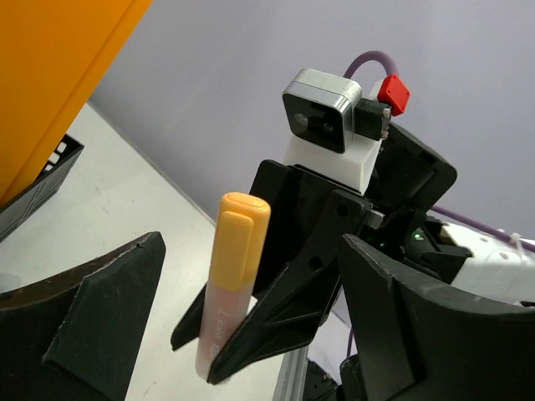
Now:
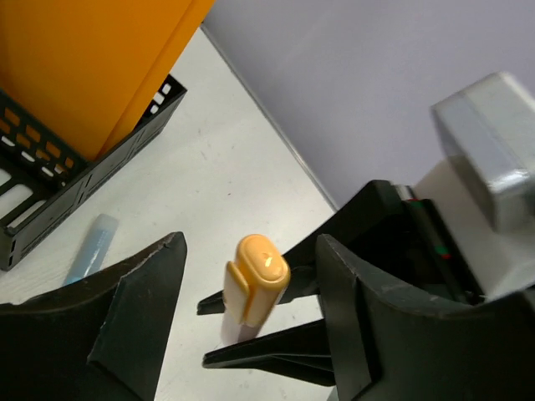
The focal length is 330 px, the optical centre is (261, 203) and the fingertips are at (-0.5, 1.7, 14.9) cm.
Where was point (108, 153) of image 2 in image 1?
[7, 204]
